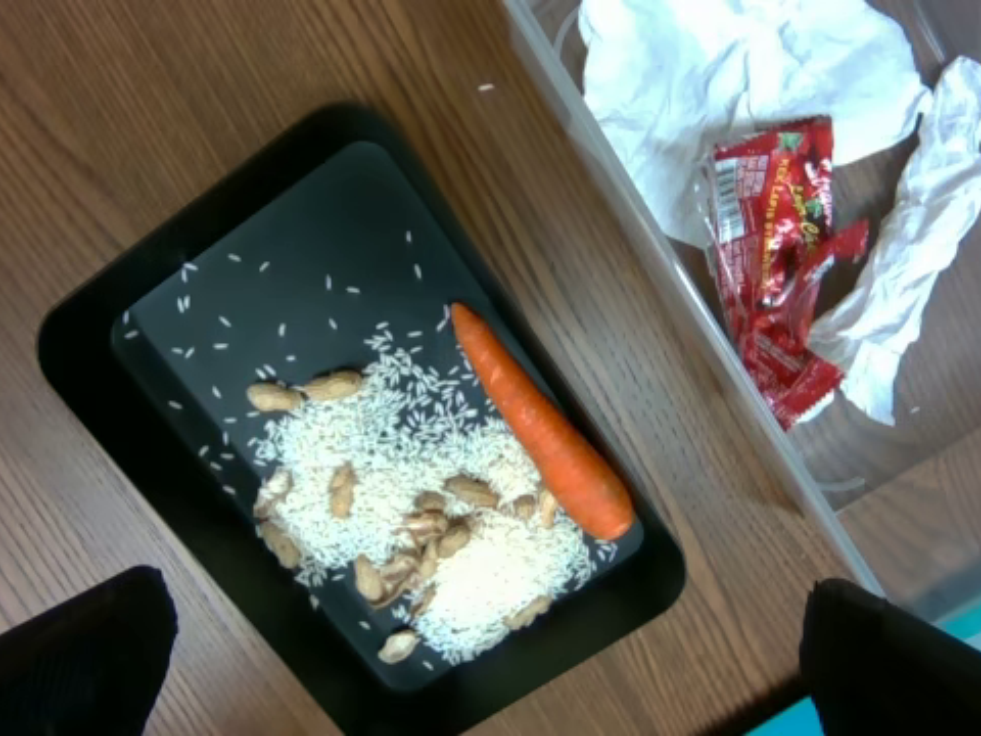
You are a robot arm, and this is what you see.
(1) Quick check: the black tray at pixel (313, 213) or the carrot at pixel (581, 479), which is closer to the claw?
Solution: It's the carrot that's closer.
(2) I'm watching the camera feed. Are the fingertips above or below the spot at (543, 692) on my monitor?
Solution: The fingertips appear above the spot at (543, 692) in the frame.
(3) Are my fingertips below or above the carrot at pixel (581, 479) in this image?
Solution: In the image, the fingertips are below the carrot at pixel (581, 479).
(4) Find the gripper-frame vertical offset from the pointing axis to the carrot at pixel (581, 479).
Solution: Move the gripper 11.1cm down.
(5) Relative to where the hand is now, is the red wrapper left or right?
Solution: Right, that's it.
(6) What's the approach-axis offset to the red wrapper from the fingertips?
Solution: About 21.8cm.
